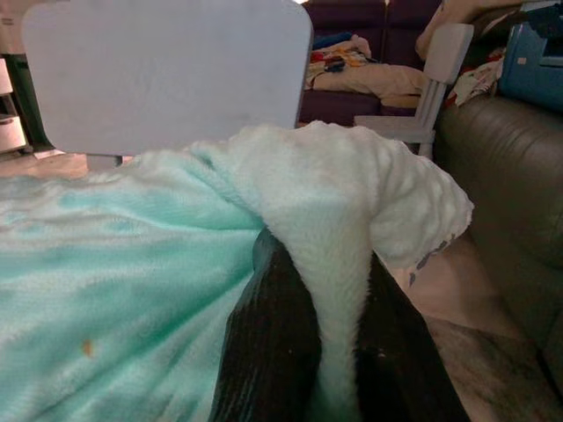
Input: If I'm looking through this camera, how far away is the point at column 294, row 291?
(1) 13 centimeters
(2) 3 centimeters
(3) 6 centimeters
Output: 3
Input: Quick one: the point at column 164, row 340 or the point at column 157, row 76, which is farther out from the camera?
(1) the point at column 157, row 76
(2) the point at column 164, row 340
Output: 1
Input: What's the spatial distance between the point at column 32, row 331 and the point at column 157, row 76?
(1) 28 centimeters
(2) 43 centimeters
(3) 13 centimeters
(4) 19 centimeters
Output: 2
